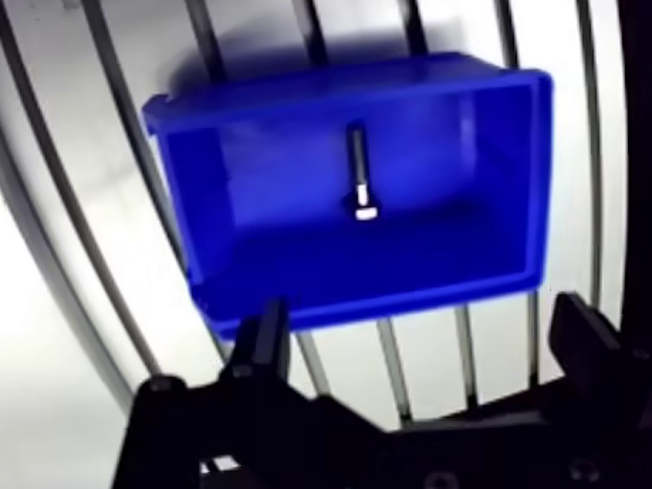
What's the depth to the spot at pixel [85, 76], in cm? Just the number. 24.6
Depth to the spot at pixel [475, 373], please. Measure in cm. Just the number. 36.4
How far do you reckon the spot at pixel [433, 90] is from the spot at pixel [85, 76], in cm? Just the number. 17.0
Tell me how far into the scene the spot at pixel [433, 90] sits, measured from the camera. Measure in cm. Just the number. 19.8
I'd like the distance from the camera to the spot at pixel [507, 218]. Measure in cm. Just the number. 25.8
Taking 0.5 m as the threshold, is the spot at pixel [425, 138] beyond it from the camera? no
